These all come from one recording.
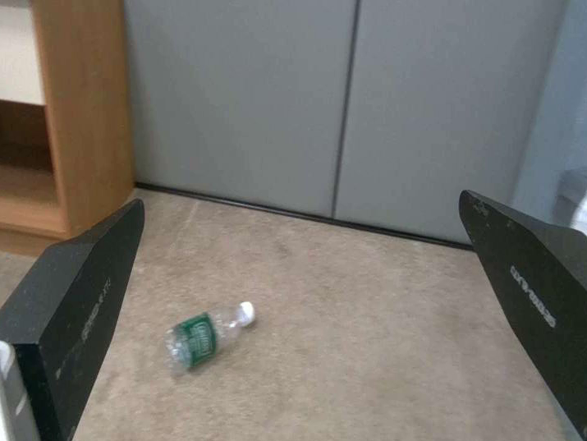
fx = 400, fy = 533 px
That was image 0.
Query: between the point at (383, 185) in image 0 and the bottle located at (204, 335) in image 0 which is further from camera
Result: the point at (383, 185) in image 0
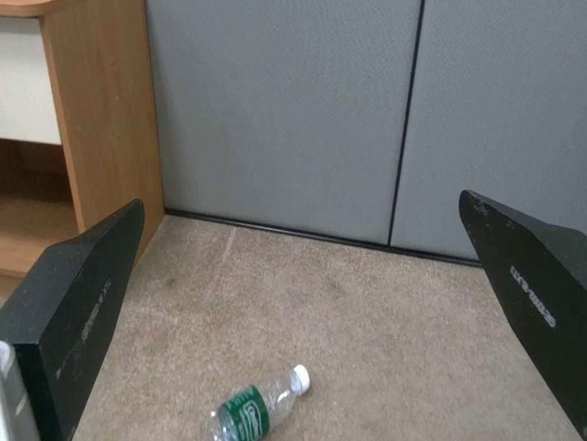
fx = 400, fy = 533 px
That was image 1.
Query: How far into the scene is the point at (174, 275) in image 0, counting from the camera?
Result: 0.841 metres
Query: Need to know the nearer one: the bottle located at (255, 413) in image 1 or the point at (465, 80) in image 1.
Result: the bottle located at (255, 413) in image 1
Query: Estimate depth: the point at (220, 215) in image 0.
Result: 1.014 metres
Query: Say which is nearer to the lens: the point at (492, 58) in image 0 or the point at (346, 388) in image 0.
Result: the point at (346, 388) in image 0
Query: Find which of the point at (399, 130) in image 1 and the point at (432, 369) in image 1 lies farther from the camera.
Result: the point at (399, 130) in image 1
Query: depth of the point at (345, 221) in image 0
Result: 1.047 metres
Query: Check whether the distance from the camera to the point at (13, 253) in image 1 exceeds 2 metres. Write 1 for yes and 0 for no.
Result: 0
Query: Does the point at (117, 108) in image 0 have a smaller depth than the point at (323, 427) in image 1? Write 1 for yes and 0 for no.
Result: 0
